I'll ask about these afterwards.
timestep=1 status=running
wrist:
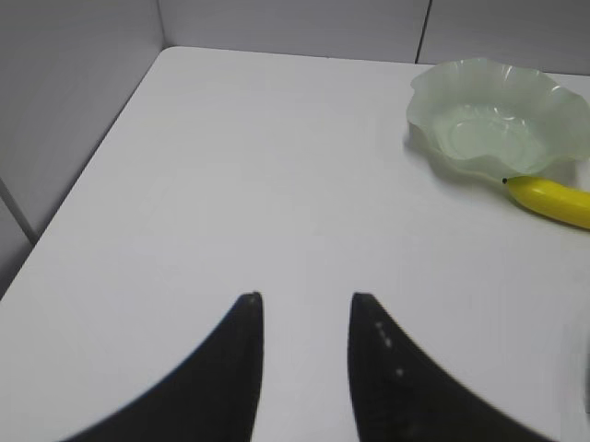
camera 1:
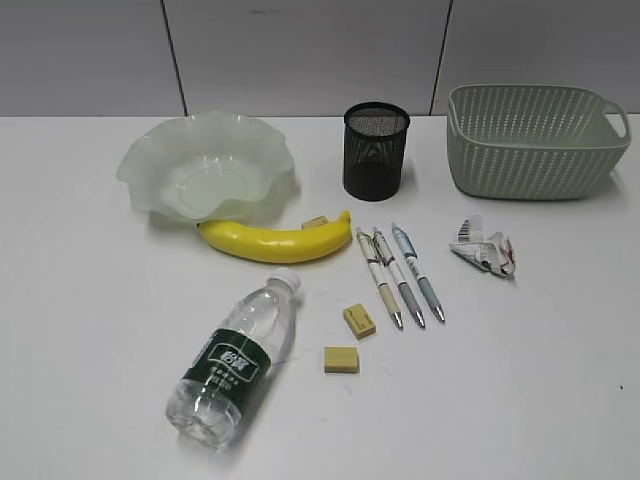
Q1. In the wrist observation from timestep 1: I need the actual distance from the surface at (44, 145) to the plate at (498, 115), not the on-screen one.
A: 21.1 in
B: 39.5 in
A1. A

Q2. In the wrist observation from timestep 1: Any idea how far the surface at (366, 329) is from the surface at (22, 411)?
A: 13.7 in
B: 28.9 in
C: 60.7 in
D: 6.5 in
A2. A

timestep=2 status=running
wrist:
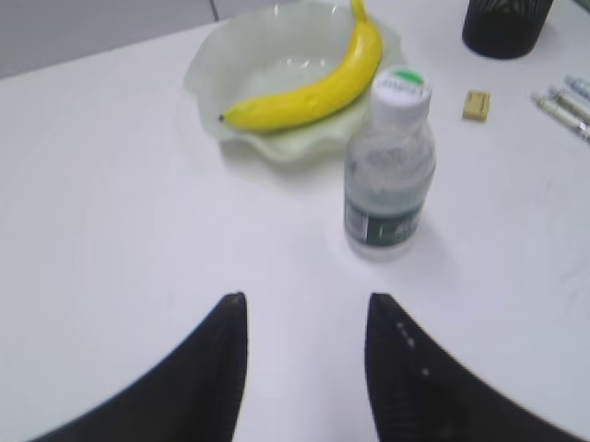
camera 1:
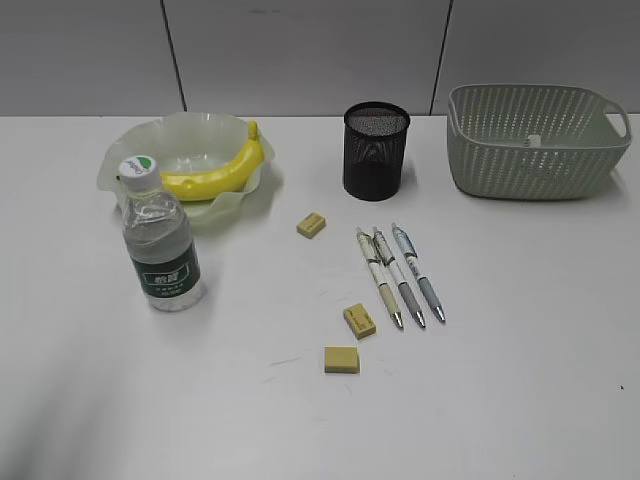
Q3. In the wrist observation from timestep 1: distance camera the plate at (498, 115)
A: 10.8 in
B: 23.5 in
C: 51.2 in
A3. B

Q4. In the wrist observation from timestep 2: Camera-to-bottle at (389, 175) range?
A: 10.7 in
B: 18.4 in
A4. A

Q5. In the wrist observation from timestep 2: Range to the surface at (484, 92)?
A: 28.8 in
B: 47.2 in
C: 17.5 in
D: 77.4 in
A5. C

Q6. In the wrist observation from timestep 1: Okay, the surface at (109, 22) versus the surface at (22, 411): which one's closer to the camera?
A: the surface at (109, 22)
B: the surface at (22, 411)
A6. B

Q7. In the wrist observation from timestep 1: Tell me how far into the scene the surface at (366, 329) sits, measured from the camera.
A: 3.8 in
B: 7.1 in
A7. A

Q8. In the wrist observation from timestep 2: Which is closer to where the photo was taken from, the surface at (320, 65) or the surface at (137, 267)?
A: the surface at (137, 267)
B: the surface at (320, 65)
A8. A

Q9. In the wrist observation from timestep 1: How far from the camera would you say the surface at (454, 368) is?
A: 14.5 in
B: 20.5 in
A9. A

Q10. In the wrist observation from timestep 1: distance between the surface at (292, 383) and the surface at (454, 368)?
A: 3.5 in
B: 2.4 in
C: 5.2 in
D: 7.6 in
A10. C

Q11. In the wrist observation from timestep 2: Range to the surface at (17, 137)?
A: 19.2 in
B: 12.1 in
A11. A

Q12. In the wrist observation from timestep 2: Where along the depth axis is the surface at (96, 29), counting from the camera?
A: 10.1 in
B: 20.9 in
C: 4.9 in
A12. B

